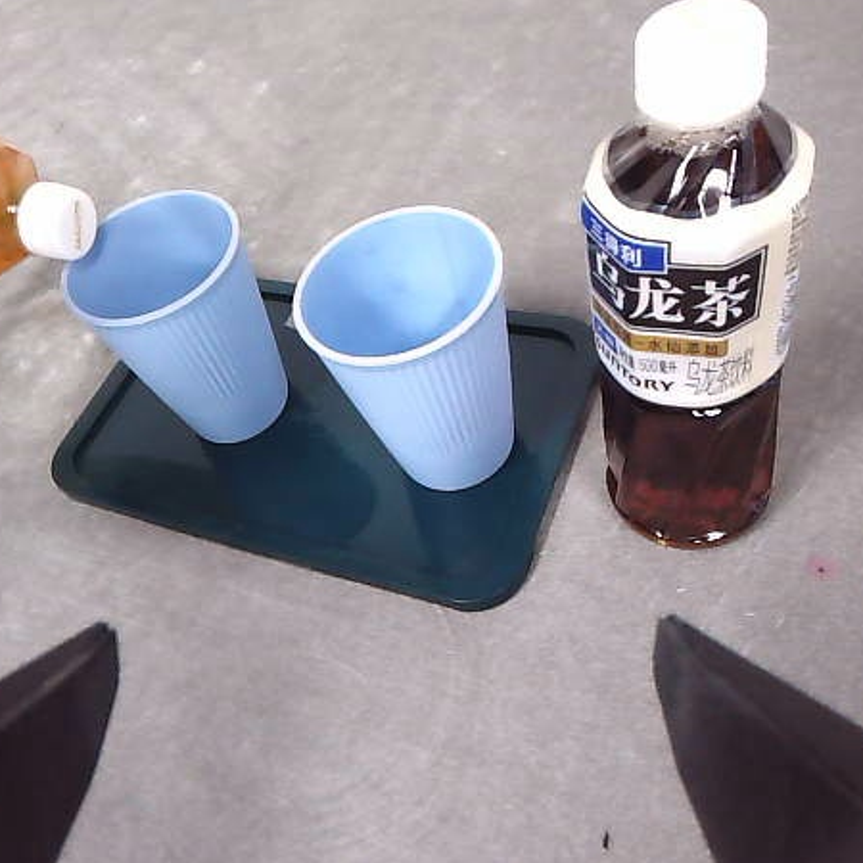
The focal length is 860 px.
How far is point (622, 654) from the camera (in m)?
0.339
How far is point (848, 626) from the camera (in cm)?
32.4
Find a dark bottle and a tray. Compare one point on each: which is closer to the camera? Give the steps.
Dark bottle: at (695, 309), depth ≈ 24.4 cm
Tray: at (334, 532), depth ≈ 40.0 cm
Depths: 24.4 < 40.0
Closer to the camera: dark bottle
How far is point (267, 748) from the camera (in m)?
0.353
